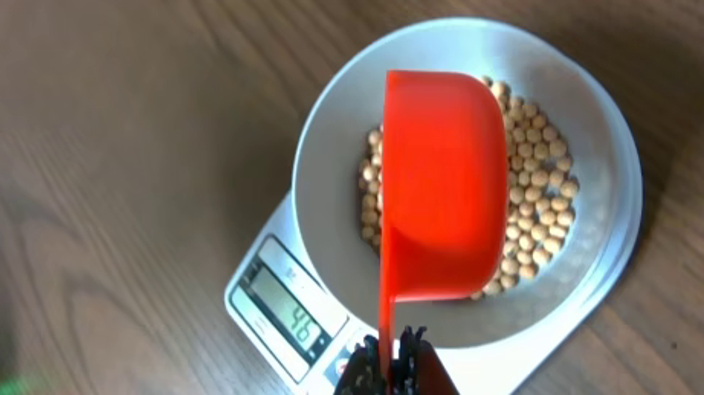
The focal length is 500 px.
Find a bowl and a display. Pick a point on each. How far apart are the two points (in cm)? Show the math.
Bowl: at (469, 46), depth ≈ 18.7 cm
Display: at (269, 290), depth ≈ 28.1 cm
Difference across the image ≈ 14.5 cm
Depth difference = 28.1 − 18.7 = 9.4 cm
Distance = √(difference across the image² + depth difference²) = √(14.5² + 9.4²) = 17.3 cm
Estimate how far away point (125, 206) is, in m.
0.357
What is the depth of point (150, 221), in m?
0.347
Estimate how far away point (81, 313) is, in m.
0.370
